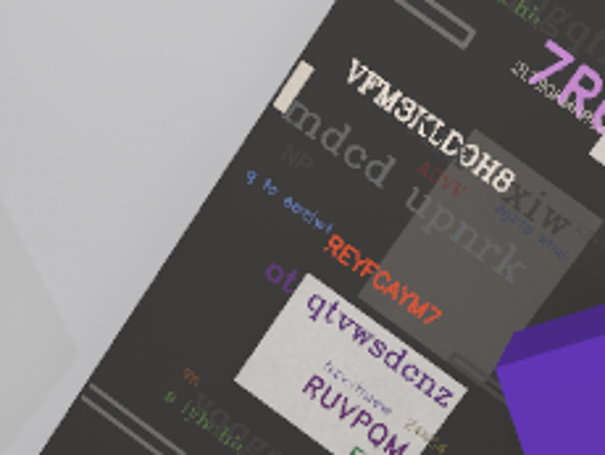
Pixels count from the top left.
Find the distance between the book at <493, 185> and the camera. (in inches) -> around 8 inches
please estimate depth for point <480, 22>
(in inches) -> around 8 inches
Between point <372, 156> and point <601, 401>, which is nearer the lens? -> point <601, 401>
Not the pixel distance, the real one: how far is point <227, 127> from the book at <493, 185>? (in inches) -> around 2 inches
Depth estimate for point <64, 135>, please. (in inches) -> around 9 inches
